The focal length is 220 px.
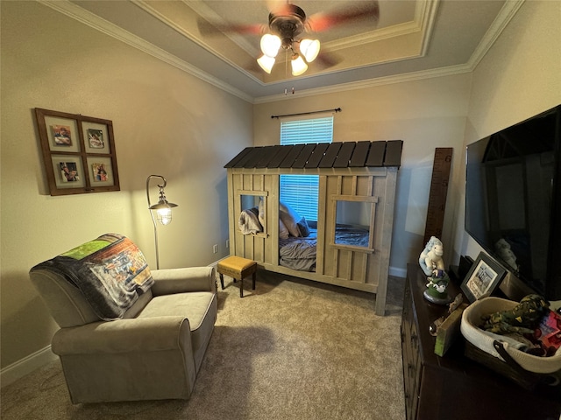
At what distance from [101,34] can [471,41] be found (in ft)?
10.8

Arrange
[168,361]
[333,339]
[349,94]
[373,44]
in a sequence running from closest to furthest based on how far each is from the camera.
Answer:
[168,361], [333,339], [373,44], [349,94]

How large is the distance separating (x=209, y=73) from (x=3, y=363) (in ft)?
10.7

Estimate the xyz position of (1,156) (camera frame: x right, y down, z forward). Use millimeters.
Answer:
(-1820, -352, 1434)

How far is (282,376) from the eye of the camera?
1.59 metres

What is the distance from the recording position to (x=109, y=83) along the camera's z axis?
76.1 inches

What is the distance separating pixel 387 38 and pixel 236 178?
2338 millimetres

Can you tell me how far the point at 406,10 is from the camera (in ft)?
6.89

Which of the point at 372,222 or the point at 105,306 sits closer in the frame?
the point at 105,306

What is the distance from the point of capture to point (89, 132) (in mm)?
1828

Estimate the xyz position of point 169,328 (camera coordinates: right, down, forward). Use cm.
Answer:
(-65, 69, 128)

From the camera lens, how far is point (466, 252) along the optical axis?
7.43ft

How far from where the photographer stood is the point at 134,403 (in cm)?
140

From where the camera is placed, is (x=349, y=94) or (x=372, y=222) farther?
(x=349, y=94)

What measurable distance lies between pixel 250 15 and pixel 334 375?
327cm

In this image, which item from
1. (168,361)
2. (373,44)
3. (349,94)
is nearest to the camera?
(168,361)

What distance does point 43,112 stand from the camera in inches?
61.7

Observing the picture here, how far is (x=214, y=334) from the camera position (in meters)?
2.00

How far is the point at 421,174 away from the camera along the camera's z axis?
9.33ft

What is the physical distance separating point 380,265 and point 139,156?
267 centimetres

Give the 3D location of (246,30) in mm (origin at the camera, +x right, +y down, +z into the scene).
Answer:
(-371, -1983, 2420)

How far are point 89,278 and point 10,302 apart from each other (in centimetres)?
78

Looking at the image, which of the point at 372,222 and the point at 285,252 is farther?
the point at 285,252
